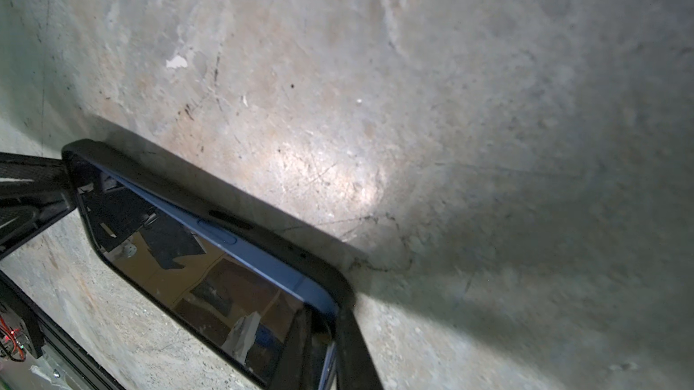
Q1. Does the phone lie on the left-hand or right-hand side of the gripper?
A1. Pretty sure it's left.

